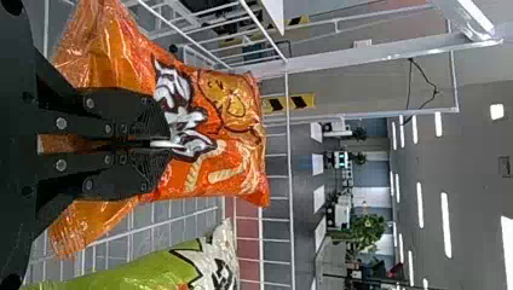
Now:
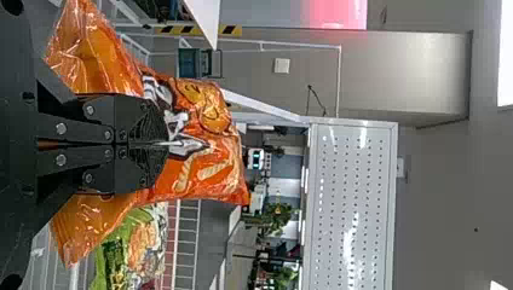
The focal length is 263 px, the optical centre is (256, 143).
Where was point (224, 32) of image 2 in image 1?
[290, 23]
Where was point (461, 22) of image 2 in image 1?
out of view
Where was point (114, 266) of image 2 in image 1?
out of view
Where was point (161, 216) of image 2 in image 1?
[221, 261]
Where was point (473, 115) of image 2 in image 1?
out of view
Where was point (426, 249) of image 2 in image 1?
out of view
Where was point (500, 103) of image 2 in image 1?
out of view
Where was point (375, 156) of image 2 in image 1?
out of view
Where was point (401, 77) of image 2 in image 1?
out of view
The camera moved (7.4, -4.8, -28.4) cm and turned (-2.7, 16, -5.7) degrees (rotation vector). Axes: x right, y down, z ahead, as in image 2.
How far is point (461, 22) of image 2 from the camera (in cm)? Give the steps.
In image 1: out of view, so can't triangulate
Depth by eye ≈ 224.2 cm
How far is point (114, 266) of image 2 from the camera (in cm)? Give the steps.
In image 1: out of view, so can't triangulate
Depth by eye ≈ 38.6 cm
